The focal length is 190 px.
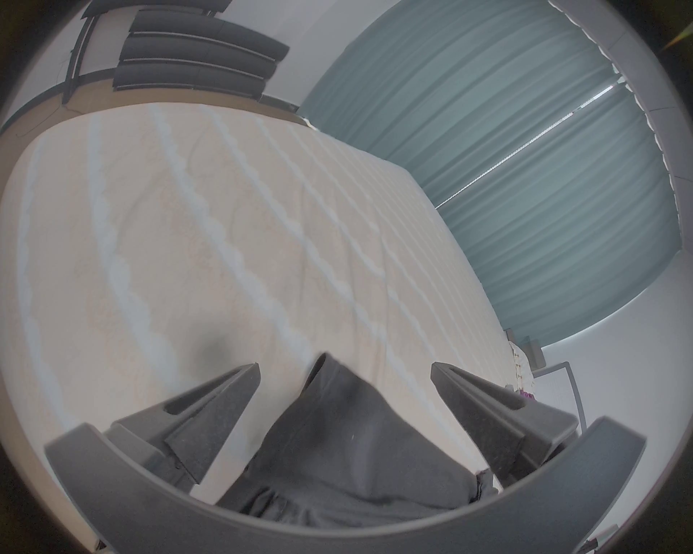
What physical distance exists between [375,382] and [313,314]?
89mm

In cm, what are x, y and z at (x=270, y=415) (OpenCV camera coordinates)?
(-4.8, 8.8, 9.8)

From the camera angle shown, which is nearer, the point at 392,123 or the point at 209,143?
the point at 209,143

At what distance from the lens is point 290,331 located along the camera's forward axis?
0.137 m

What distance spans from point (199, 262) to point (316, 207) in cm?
15.9

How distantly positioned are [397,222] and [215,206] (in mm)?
363

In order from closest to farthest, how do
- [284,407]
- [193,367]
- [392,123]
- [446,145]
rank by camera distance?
[193,367], [284,407], [446,145], [392,123]

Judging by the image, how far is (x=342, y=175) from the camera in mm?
337

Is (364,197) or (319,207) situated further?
(364,197)

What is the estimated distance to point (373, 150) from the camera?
136.0 centimetres

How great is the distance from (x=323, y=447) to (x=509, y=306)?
6.161ft

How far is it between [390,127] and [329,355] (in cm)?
168.8

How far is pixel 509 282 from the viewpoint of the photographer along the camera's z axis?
1.230 metres

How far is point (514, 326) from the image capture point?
134.1cm

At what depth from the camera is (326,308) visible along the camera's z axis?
169 millimetres

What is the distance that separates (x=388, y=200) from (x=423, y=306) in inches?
11.19

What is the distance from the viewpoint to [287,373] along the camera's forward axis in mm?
120

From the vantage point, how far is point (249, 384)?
0.084 meters

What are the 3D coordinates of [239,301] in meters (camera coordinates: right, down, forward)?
(-0.075, 0.017, 0.121)

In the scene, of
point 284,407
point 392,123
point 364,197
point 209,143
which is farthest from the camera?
point 392,123

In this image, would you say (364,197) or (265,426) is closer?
(265,426)

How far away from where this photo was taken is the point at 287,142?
0.863 ft

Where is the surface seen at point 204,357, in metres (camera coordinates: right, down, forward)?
(-0.084, 0.048, 0.090)
